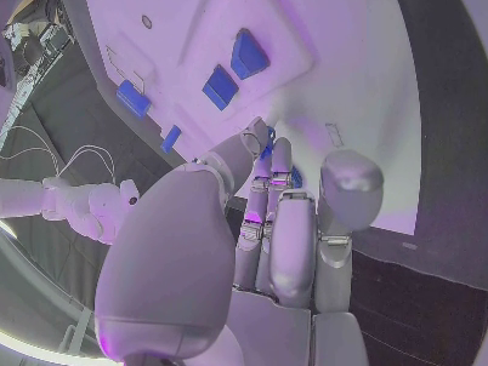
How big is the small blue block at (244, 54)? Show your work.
Actual size ~ 1.9 cm
Opposite edges: (235, 42), (256, 72)
Size in pixels = sqrt((256 - 235)**2 + (72 - 42)**2) = 37 px
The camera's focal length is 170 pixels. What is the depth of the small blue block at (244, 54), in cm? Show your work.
Distance = focal length * actual size / size in pixels = 170 * 1.9 / 37 = 8.7 cm
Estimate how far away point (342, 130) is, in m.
0.088
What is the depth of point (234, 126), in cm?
16.5
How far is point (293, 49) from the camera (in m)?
0.071
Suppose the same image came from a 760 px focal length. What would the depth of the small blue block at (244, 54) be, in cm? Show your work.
Distance = focal length * actual size / size in pixels = 760 * 1.9 / 37 = 39.0 cm
